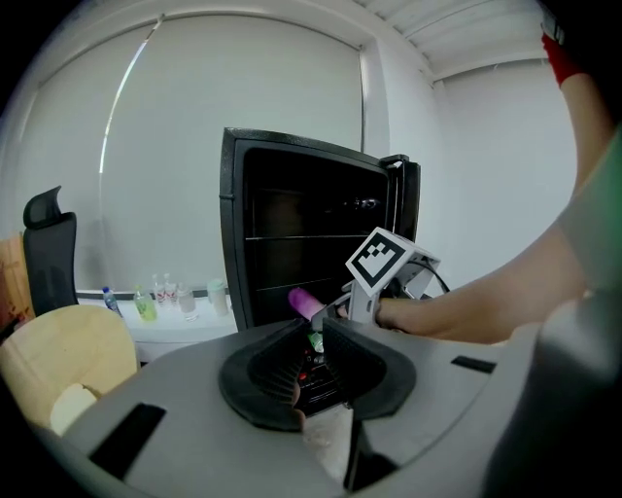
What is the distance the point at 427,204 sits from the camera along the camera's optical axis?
3.393ft

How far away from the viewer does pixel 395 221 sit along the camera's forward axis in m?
0.33

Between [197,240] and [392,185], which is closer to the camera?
[392,185]

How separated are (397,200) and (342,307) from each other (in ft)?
0.93

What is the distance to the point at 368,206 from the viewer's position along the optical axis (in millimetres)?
356

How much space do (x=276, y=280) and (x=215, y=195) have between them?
22.56 inches

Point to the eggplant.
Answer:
(303, 301)

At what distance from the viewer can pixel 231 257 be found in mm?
218

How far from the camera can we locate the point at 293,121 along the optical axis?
72.9 centimetres

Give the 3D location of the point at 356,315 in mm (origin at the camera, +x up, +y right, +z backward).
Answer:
(-70, 45, -140)

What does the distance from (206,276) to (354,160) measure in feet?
2.95

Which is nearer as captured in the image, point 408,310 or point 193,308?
point 408,310

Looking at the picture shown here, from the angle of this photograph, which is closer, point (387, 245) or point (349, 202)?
point (387, 245)

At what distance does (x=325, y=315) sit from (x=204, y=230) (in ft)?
2.58

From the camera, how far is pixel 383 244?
151mm

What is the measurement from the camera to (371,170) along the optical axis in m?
0.29

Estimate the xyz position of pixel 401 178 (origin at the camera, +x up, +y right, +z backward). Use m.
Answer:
(0.161, 0.207, -0.294)

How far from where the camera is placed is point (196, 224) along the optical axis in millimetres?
652
